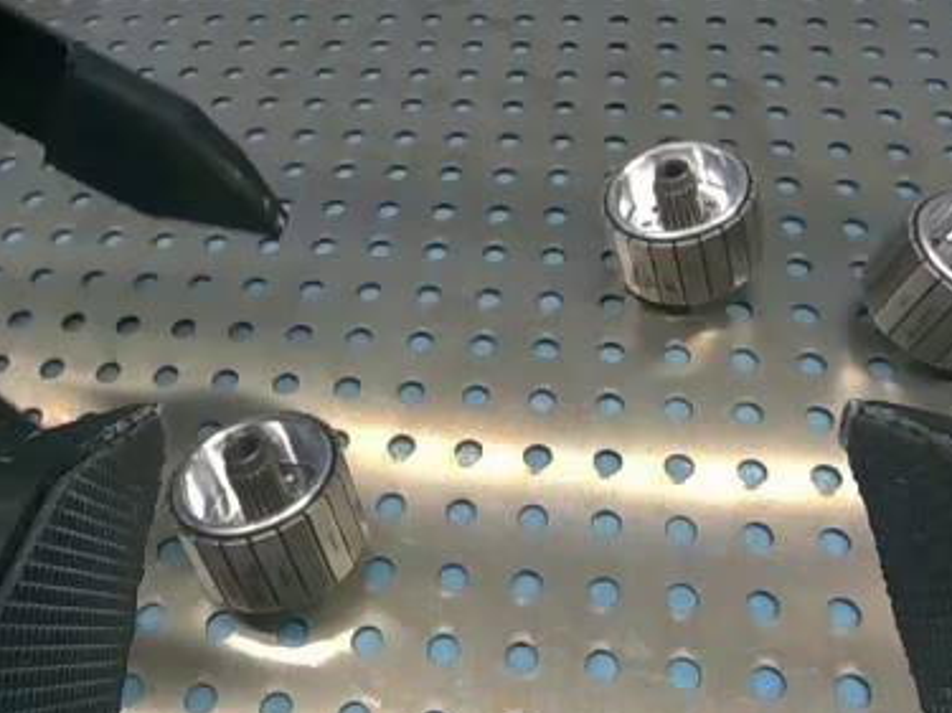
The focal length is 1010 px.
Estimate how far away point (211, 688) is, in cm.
20.0
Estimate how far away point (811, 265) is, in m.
0.263
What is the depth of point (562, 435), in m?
0.235
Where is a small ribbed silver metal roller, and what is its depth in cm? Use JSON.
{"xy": [290, 488], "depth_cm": 20.4}
